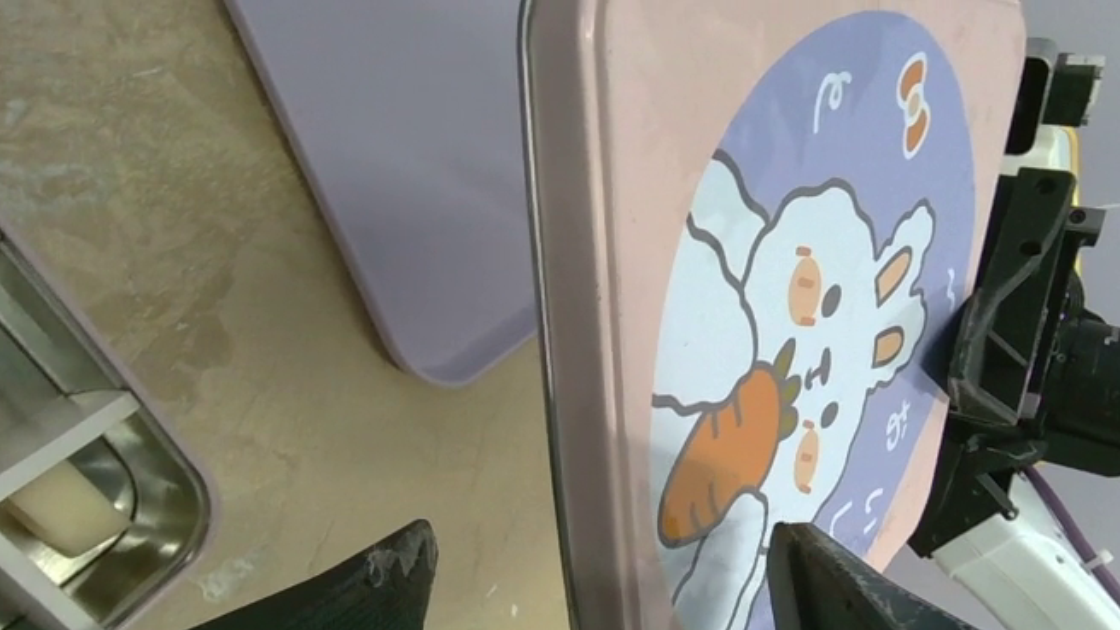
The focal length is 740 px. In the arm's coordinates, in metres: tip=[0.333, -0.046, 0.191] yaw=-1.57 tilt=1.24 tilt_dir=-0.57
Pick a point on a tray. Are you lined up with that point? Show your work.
Tray: pixel (50, 448)
Where the gripper would land if lowered vertically: (618, 537)
Error right in the picture ≈ -0.052 m
Error up in the picture ≈ 0.018 m
Picture right, in the arm's axes = (cos(yaw), sin(yaw)) = (cos(-1.57), sin(-1.57)) = (0.001, -1.000)
Picture up, in the arm's axes = (-sin(yaw), cos(yaw)) = (1.000, 0.001)
Move = error right * picture right + error up * picture up = -0.052 * (0.001, -1.000) + 0.018 * (1.000, 0.001) = (0.018, 0.052) m
Target = tip + move = (0.333, -0.046) + (0.018, 0.052) = (0.351, 0.006) m
Length of the move = sqrt(0.018^2 + 0.052^2) = 0.055 m
Lined up (within 0.02 m)? 0.055 >= 0.02, so no
